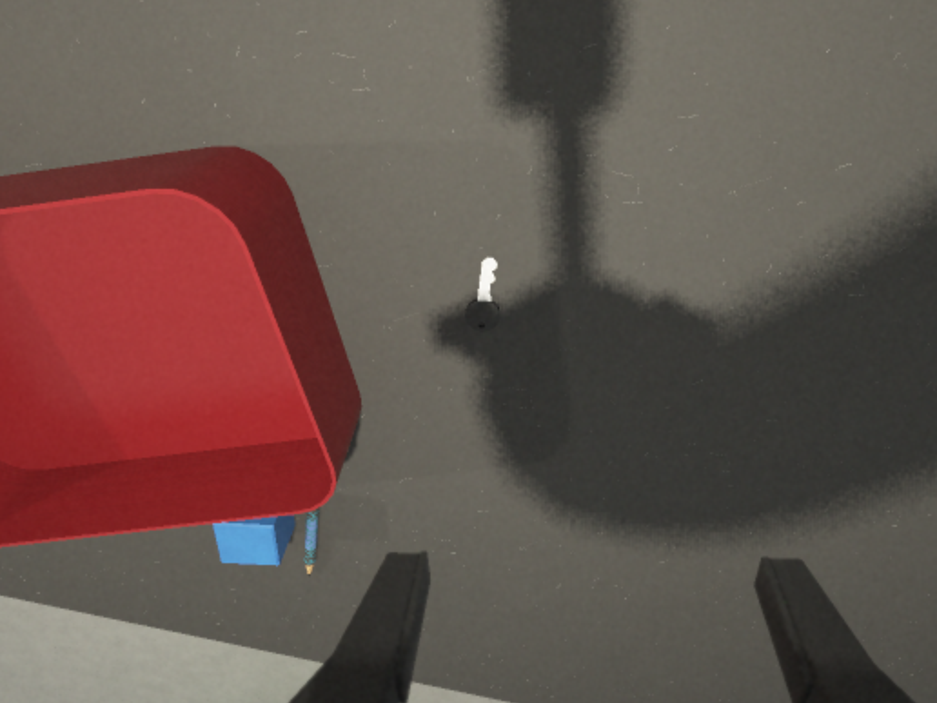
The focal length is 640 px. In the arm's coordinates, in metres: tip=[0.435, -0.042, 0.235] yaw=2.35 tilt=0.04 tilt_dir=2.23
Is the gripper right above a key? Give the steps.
Key: pixel (483, 300)
Where the gripper would land: (544, 181)
Offset right in the image ≈ -0.036 m
Offset up in the image ≈ -0.072 m
Image right, in the arm's axes = (cos(yaw), sin(yaw)) = (cos(2.35), sin(2.35)) = (-0.703, 0.711)
Image up, in the arm's axes = (-sin(yaw), cos(yaw)) = (-0.711, -0.703)
Move = offset right × image right + offset up × image up = -0.036 × (-0.703, 0.711) + (-0.072) × (-0.711, -0.703) = (0.076, 0.025) m
New position = tip + move = (0.435, -0.042) + (0.076, 0.025) = (0.511, -0.017) m
Distance to move = √(0.076² + 0.025²) = 0.080 m
Lined up (within 0.02 m)? 0.080 ≥ 0.02, so no
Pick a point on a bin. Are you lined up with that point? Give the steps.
Bin: pixel (140, 351)
Where the gripper would land: (544, 181)
Offset right in the image ≈ -0.251 m
Offset up in the image ≈ -0.106 m
Image right, in the arm's axes = (cos(yaw), sin(yaw)) = (cos(2.35), sin(2.35)) = (-0.703, 0.711)
Image up, in the arm's axes = (-sin(yaw), cos(yaw)) = (-0.711, -0.703)
Move = offset right × image right + offset up × image up = -0.251 × (-0.703, 0.711) + (-0.106) × (-0.711, -0.703) = (0.252, -0.104) m
New position = tip + move = (0.435, -0.042) + (0.252, -0.104) = (0.687, -0.146) m
Distance to move = √(0.252² + (-0.104)²) = 0.273 m
Lined up (within 0.02 m)? 0.273 ≥ 0.02, so no
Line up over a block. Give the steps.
Block: pixel (255, 540)
Where the gripper would land: (544, 181)
Offset right in the image ≈ -0.197 m
Offset up in the image ≈ -0.236 m
Image right, in the arm's axes = (cos(yaw), sin(yaw)) = (cos(2.35), sin(2.35)) = (-0.703, 0.711)
Image up, in the arm's axes = (-sin(yaw), cos(yaw)) = (-0.711, -0.703)
Move = offset right × image right + offset up × image up = -0.197 × (-0.703, 0.711) + (-0.236) × (-0.711, -0.703) = (0.306, 0.026) m
New position = tip + move = (0.435, -0.042) + (0.306, 0.026) = (0.741, -0.016) m
Distance to move = √(0.306² + 0.026²) = 0.307 m
Lined up before the move (within 0.02 m)? 0.307 ≥ 0.02, so no
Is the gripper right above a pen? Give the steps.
Pen: pixel (311, 540)
Where the gripper would land: (544, 181)
Offset right in the image ≈ -0.174 m
Offset up in the image ≈ -0.273 m
Image right, in the arm's axes = (cos(yaw), sin(yaw)) = (cos(2.35), sin(2.35)) = (-0.703, 0.711)
Image up, in the arm's axes = (-sin(yaw), cos(yaw)) = (-0.711, -0.703)
Move = offset right × image right + offset up × image up = -0.174 × (-0.703, 0.711) + (-0.273) × (-0.711, -0.703) = (0.316, 0.068) m
New position = tip + move = (0.435, -0.042) + (0.316, 0.068) = (0.751, 0.026) m
Distance to move = √(0.316² + 0.068²) = 0.323 m
Lined up (within 0.02 m)? 0.323 ≥ 0.02, so no
